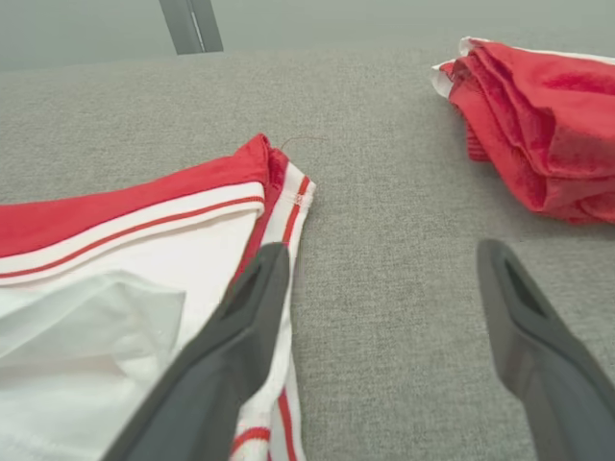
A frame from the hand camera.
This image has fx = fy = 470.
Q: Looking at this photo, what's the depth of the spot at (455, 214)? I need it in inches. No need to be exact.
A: 9 inches
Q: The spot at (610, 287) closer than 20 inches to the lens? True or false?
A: true
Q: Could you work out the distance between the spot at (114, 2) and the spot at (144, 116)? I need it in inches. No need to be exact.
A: 19 inches
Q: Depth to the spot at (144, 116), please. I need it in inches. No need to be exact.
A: 13 inches
